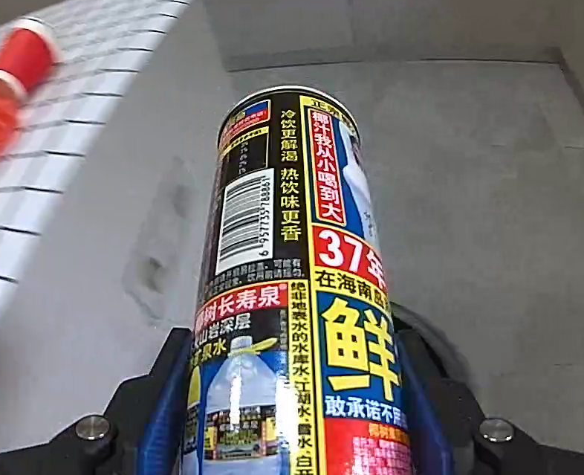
Point column 319, row 145 has a depth from the camera of 0.129 metres.
Relative to the camera, point column 247, row 64 sits at a depth of 1.905 metres.
Point column 564, row 34 is at a depth of 1.437 metres.
The distance from point column 247, row 64 to point column 483, row 473 is 2.018 metres.
Point column 162, row 50 lies at a distance from point column 154, row 273 of about 0.245 metres.
The estimated depth of point column 483, row 473 from the camera is 0.068 metres.
